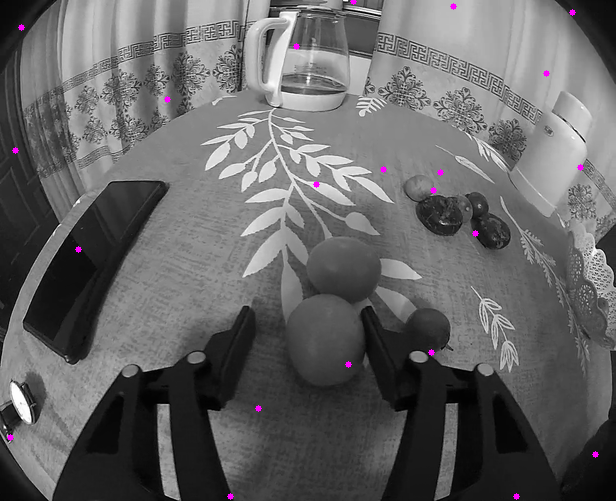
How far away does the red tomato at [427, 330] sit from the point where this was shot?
0.110m
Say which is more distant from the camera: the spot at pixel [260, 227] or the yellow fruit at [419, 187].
The yellow fruit at [419, 187]
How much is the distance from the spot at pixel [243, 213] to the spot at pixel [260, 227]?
0.019m
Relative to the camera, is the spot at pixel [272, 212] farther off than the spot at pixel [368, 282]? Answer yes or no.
Yes
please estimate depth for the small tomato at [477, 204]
0.197m
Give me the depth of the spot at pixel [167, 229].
0.153m
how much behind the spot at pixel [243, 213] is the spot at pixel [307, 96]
0.149m
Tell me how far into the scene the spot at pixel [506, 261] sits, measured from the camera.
0.175m
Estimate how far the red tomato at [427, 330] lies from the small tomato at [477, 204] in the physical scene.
0.171m
